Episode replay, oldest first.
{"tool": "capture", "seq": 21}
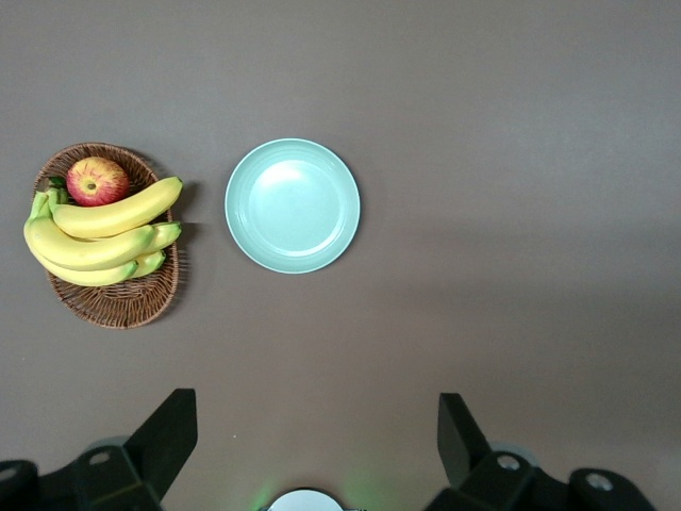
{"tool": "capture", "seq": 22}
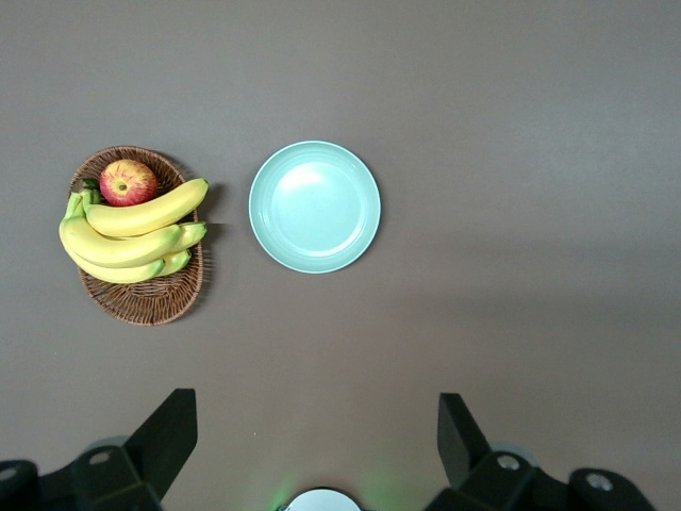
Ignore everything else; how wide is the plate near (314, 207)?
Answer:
The plate near (314, 207) measures 19.9 cm across.
